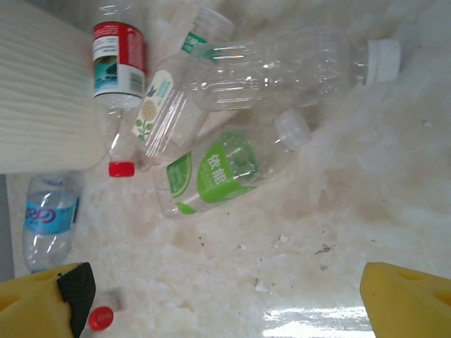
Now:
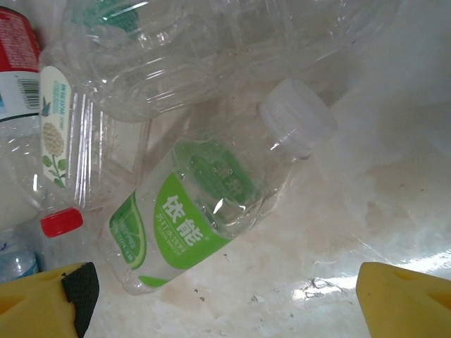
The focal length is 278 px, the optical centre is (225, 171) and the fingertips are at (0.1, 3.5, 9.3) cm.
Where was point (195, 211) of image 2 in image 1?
[226, 164]
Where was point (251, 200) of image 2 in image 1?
[258, 164]
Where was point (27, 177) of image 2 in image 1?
[115, 131]
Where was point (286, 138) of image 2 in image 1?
[284, 137]
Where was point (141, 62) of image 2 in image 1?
[220, 81]
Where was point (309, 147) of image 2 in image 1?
[295, 145]
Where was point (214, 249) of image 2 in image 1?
[229, 189]
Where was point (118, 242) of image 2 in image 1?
[170, 179]
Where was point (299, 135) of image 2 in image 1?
[291, 137]
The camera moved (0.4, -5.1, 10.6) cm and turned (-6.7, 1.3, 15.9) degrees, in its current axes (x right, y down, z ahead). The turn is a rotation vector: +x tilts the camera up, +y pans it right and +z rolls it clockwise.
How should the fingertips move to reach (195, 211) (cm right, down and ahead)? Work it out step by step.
Match in image 1: (226, 164)
Lens distortion: small
With the camera's turn undone = (226, 164) rotated by (6.7, -1.3, -15.9) degrees = (213, 133)
Shift in y = 133 - 211 = -78 px
Pixels from centre = 133 - 171 = -38 px
Depth = (focal length * move down - pixels from centre * move ahead) / shift = (278 * (-5.1) - (-38) * 10.6) / (-78) = (-1417.8 - (-402.8)) / (-78) = -1015 / (-78) = 13.0 cm
Right of the camera = (x - centre x) * depth / focal length = (195 - 225) * 13.0 / 278 = -1.4 cm
Down from the camera = (y - centre y) * depth / focal length = (211 - 171) * 13.0 / 278 = 1.9 cm
Offset = (right, down, depth) - fingertips = (-1.4, 1.9, 13.0) - (0.1, 3.5, 9.3) = (-1.5, -1.6, 3.7) cm
Is that point where the fingertips would close? no
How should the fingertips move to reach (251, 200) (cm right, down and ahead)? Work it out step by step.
Match in image 1: (258, 164)
Lens distortion: small
With the camera's turn undone = (258, 164) rotated by (6.7, -1.3, -15.9) degrees = (244, 124)
Shift in y = 124 - 200 = -76 px
Pixels from centre = 124 - 171 = -47 px
Depth = (focal length * move down - pixels from centre * move ahead) / shift = (278 * (-5.1) - (-47) * 10.6) / (-76) = (-1417.8 - (-498.2)) / (-76) = -919.6 / (-76) = 12.1 cm
Right of the camera = (x - centre x) * depth / focal length = (251 - 225) * 12.1 / 278 = 1.1 cm
Down from the camera = (y - centre y) * depth / focal length = (200 - 171) * 12.1 / 278 = 1.3 cm
Offset = (right, down, depth) - fingertips = (1.1, 1.3, 12.1) - (0.1, 3.5, 9.3) = (1.0, -2.2, 2.8) cm
Is that point where the fingertips would close? no
